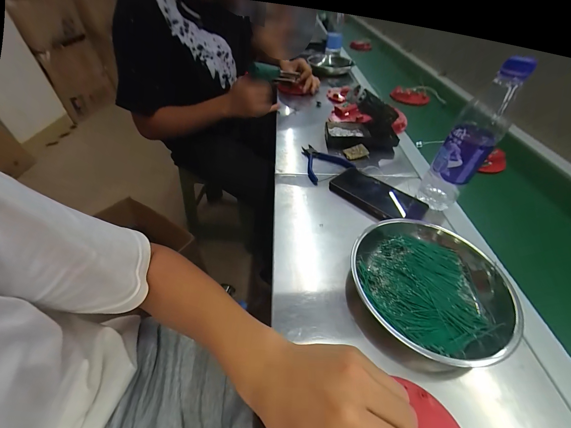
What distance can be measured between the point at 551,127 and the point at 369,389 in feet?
2.70

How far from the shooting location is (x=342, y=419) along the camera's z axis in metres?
0.15

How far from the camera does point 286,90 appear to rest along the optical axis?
2.801 ft

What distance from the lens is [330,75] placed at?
1066mm

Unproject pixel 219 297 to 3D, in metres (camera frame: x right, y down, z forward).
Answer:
(-0.076, 0.095, 0.278)

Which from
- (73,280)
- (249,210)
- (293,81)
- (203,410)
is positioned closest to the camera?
(73,280)

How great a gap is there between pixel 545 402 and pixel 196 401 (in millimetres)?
401

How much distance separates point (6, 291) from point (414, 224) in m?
0.44

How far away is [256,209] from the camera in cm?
105.0

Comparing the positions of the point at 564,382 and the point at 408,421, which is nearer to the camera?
the point at 408,421

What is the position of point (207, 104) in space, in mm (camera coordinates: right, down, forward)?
(-240, -336, 752)

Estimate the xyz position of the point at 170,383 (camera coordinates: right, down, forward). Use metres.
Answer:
(-0.157, 0.233, 0.335)

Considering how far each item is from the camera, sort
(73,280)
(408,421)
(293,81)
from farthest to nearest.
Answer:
1. (293,81)
2. (73,280)
3. (408,421)

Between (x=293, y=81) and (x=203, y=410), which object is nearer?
(x=203, y=410)

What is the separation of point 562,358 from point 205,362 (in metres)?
0.45

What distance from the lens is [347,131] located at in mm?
607

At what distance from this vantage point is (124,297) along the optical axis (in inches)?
10.37

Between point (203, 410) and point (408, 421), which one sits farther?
point (203, 410)

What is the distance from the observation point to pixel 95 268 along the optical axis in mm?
230

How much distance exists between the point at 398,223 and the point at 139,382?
429 millimetres

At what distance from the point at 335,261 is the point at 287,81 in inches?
25.65

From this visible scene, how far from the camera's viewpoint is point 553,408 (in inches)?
9.55

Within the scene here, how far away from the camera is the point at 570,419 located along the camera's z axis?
0.780ft
